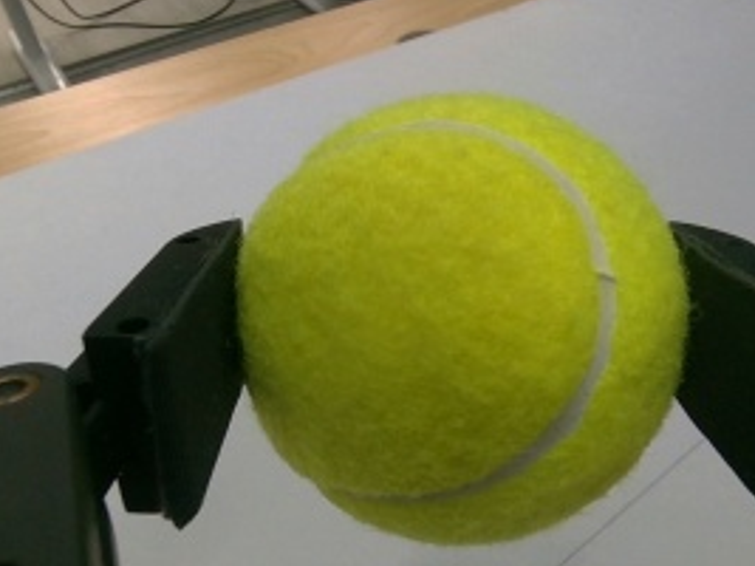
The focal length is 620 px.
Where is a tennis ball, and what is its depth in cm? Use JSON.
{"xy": [465, 298], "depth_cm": 7.9}
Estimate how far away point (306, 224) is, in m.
0.088
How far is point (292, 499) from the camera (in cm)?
21.1
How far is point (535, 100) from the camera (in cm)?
37.4
